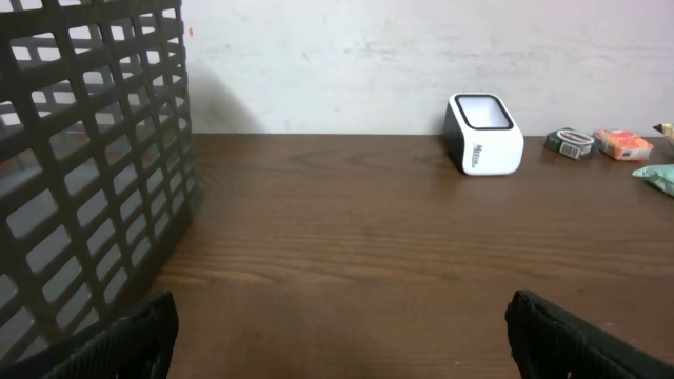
[INFO] distance from camera to the surface at (376, 187): 47 centimeters
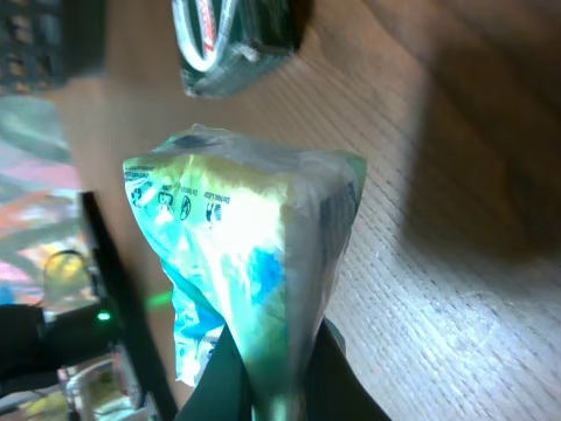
[INFO] distance from camera to the surface at (97, 290): 49 centimeters
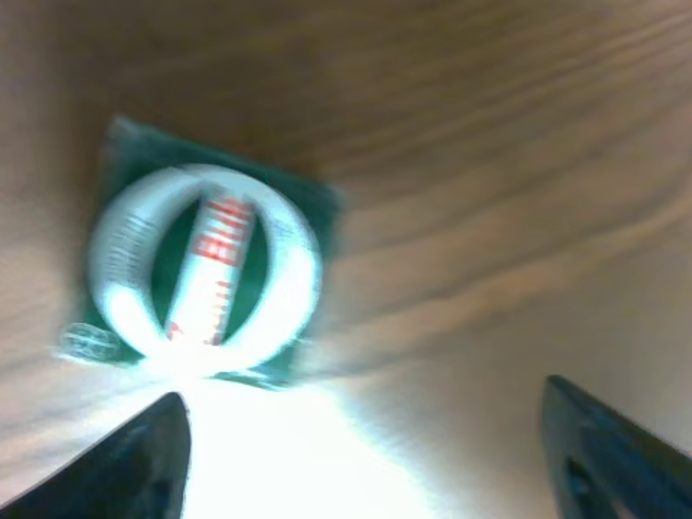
[INFO] distance from camera to the surface at (349, 492): 18 centimeters
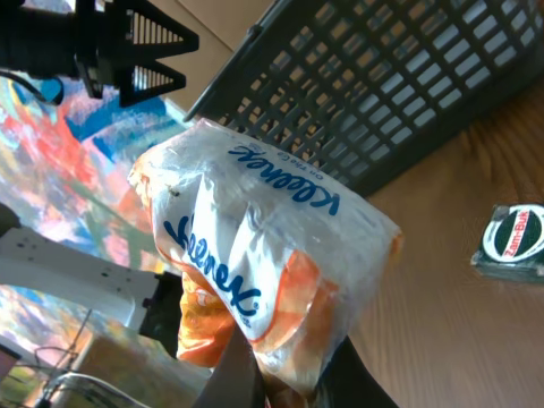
[INFO] distance from camera to the surface at (452, 281): 34 centimeters
